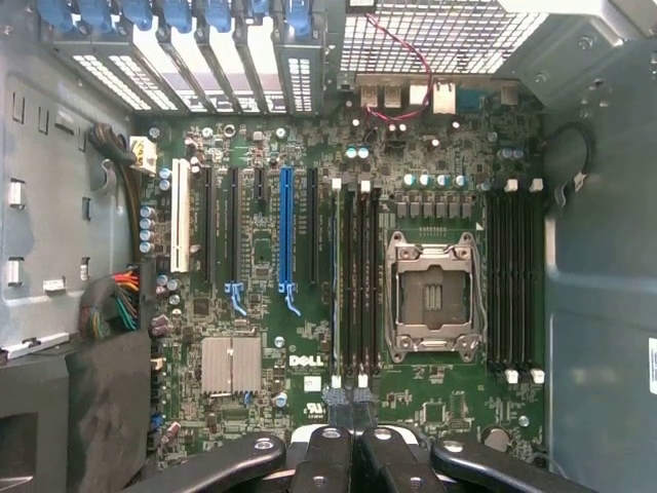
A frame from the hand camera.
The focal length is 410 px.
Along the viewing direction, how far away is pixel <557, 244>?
approx. 31.8 centimeters
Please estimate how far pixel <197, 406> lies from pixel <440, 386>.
approx. 19.5 centimeters
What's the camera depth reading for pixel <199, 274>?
approx. 32.2 centimeters
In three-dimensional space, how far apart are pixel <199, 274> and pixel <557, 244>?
approx. 28.6 centimeters
